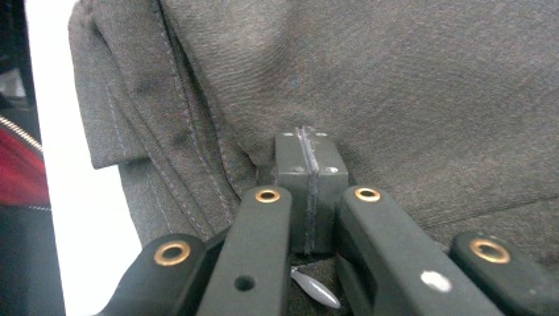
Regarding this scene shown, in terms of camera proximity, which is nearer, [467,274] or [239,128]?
[467,274]

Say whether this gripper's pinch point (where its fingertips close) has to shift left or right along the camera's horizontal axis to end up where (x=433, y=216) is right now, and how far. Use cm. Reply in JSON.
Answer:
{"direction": "right", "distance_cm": 4.5}

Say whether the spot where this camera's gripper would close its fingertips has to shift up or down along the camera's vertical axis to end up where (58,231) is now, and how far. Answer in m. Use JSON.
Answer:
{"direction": "down", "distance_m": 0.028}

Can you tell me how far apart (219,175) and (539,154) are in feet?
0.39

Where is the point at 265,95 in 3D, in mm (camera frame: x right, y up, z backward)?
(-5, 27, -123)

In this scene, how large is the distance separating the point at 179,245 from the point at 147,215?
0.08m

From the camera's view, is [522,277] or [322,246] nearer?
[522,277]

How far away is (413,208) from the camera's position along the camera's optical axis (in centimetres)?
10.2

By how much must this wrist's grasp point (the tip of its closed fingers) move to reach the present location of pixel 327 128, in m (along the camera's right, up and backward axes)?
(0.012, 0.021, -0.008)

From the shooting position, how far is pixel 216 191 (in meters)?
0.12

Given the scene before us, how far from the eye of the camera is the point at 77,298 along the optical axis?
0.13 meters

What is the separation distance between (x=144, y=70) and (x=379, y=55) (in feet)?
0.32

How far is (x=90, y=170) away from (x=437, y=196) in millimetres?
165

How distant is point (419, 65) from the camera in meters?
0.10

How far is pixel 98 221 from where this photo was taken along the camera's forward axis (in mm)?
140

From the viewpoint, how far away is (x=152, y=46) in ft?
0.41

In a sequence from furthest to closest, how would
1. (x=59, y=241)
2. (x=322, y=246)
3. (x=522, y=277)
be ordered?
(x=59, y=241), (x=322, y=246), (x=522, y=277)

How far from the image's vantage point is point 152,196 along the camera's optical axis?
0.430 feet

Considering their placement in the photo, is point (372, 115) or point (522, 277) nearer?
point (522, 277)

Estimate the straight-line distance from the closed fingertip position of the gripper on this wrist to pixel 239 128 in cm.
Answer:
3.5

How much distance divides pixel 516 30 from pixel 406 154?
0.188ft

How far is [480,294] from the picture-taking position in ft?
0.16

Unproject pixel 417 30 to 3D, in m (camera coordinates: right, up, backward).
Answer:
(0.051, 0.047, -0.105)

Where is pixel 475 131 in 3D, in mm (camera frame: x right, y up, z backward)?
(72, 10, -105)

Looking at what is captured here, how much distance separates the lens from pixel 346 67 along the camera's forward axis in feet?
0.38

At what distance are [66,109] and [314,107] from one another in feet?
0.50

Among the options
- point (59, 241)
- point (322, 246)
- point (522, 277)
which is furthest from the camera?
point (59, 241)
